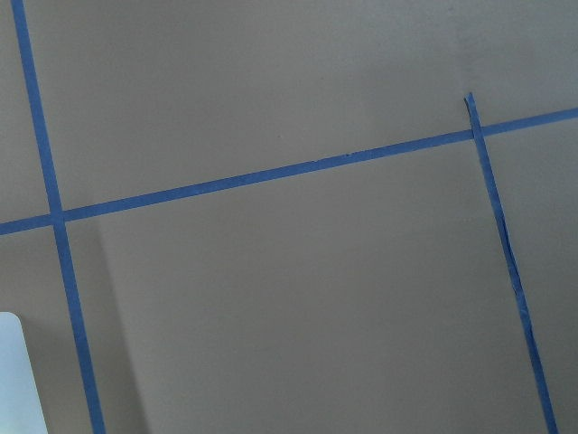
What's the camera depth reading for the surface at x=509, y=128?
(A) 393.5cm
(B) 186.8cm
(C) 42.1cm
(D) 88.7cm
C
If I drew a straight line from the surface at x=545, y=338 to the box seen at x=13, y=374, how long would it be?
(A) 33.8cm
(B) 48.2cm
B
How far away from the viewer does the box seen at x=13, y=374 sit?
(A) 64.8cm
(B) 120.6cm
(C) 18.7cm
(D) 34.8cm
D
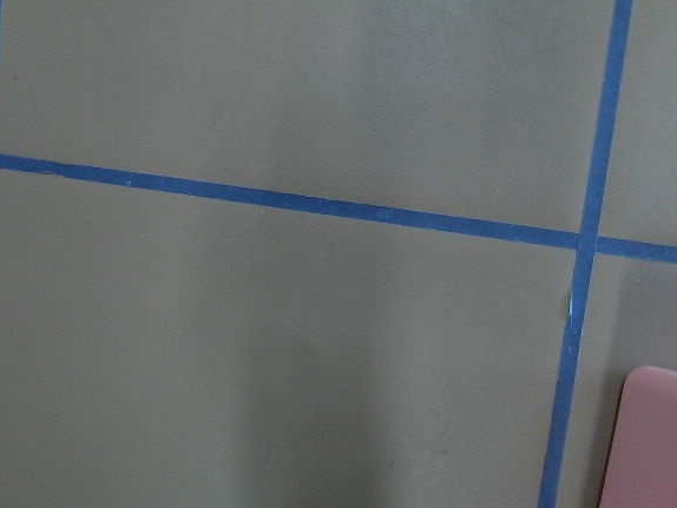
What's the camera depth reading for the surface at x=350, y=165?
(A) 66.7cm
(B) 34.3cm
B
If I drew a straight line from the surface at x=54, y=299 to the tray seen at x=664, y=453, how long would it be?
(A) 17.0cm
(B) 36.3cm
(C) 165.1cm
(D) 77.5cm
B
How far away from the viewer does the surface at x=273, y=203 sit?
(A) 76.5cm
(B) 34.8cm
B
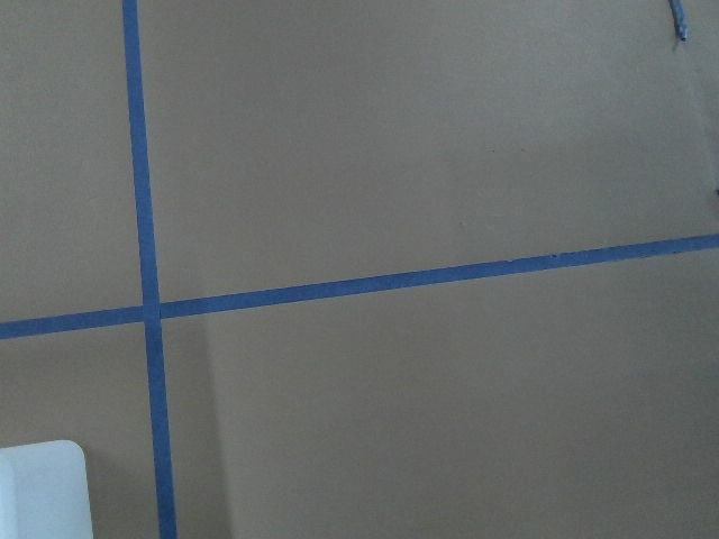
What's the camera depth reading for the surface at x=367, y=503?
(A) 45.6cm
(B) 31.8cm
B
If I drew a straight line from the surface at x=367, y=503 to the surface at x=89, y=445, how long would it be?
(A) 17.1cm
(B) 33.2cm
A
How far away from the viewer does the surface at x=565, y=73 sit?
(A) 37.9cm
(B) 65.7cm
A
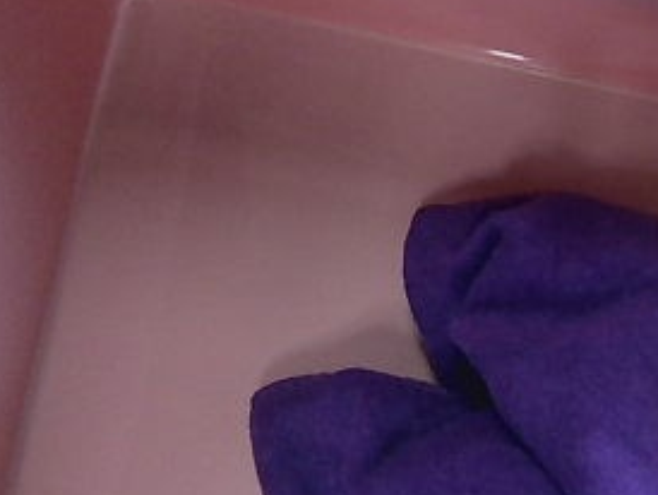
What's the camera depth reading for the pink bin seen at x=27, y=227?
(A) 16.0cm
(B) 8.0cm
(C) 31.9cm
C
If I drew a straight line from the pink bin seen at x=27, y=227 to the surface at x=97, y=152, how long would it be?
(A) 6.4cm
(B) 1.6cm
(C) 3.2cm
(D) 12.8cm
C
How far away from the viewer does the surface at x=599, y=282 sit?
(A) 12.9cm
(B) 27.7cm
B
